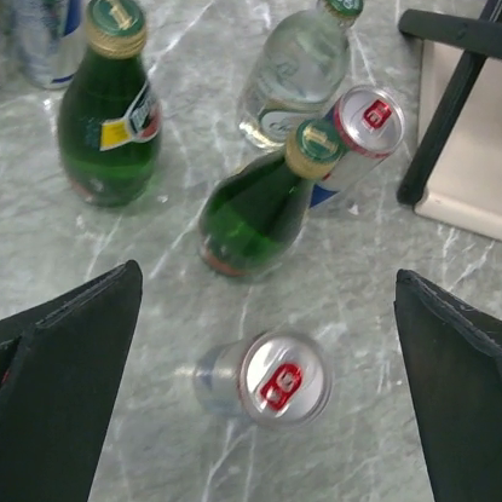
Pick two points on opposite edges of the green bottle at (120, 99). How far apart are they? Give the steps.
Physical size: about 5.3 cm
Edge pixels: (63, 99), (157, 99)
Size in pixels = 157 - 63 = 94 px
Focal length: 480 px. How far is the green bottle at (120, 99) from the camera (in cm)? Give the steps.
Depth = focal length * physical size / size in pixels = 480 * 5.3 / 94 = 27.1 cm
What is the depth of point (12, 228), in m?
0.344
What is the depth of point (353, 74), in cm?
50.3
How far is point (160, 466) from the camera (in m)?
0.330
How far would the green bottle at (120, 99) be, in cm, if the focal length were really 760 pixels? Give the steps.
Depth = focal length * physical size / size in pixels = 760 * 5.3 / 94 = 42.9 cm
